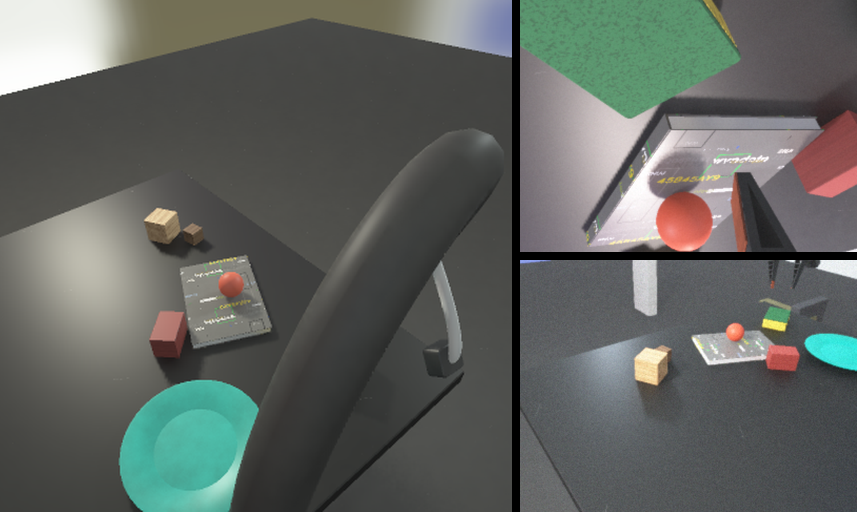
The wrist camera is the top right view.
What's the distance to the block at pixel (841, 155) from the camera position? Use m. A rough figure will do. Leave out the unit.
0.40
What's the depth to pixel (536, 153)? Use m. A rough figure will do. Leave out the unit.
0.32
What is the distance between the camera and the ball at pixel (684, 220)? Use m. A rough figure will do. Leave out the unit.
0.38
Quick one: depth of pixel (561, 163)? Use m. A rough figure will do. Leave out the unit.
0.34
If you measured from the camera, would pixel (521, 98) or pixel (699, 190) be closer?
pixel (521, 98)
